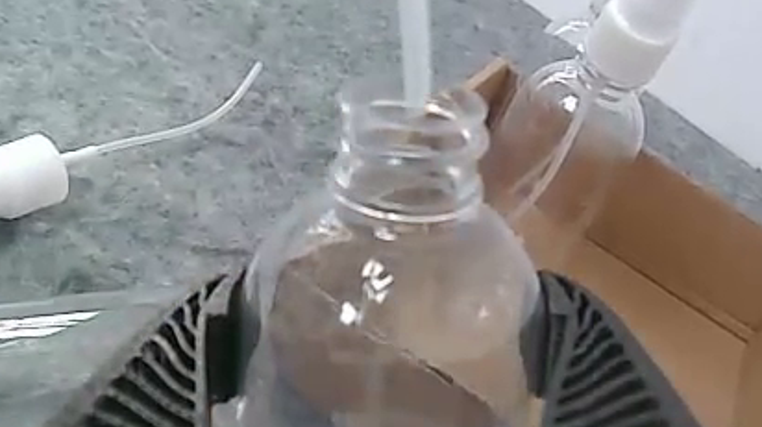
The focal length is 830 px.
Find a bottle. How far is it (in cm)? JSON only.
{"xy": [391, 296], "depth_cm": 10.8}
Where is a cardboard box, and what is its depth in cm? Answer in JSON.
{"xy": [729, 305], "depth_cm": 33.6}
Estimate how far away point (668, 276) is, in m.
0.342
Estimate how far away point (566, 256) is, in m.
0.339
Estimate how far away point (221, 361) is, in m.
0.113
